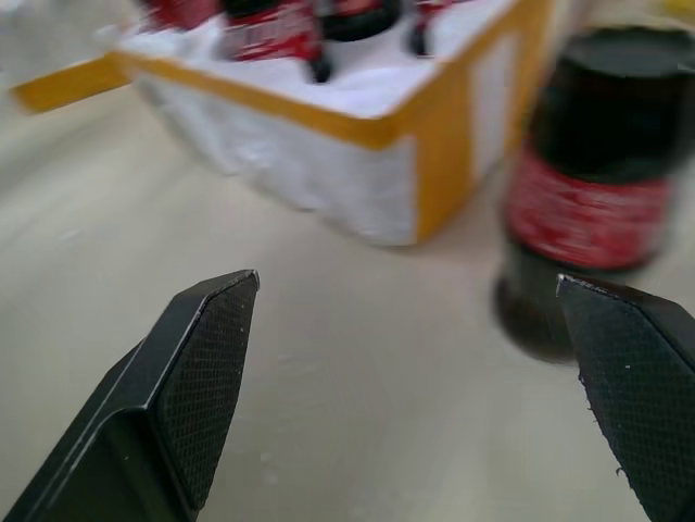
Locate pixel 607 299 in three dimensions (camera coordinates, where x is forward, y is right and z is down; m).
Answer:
(0.081, 0.051, 0.007)

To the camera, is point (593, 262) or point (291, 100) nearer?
point (593, 262)

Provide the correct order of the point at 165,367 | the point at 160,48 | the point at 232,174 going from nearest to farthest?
the point at 165,367
the point at 160,48
the point at 232,174

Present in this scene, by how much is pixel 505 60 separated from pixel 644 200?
13.4 centimetres

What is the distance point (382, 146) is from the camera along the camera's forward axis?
17.5 centimetres

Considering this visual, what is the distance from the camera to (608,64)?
0.351ft

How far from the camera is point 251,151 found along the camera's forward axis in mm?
260

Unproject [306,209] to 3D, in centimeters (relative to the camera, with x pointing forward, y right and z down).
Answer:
(28.8, -2.4, -3.5)

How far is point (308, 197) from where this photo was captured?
0.25 meters

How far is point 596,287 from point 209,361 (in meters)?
0.08

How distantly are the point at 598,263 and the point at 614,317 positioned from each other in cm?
6.6

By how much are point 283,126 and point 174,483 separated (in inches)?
6.97

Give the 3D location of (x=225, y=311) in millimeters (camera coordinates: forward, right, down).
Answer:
(81, -22, 9)

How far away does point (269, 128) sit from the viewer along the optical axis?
22.1cm

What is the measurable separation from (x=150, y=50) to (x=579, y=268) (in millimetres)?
255

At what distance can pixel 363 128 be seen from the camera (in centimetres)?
17.0

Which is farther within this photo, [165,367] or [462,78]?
[462,78]

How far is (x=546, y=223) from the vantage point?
138 millimetres

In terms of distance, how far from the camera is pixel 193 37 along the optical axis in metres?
0.25

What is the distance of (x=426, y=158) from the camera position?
7.98 inches

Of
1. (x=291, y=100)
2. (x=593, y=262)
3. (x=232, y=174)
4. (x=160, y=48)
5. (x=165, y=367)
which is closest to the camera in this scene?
(x=165, y=367)

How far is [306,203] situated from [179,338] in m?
0.20

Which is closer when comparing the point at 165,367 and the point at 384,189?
the point at 165,367
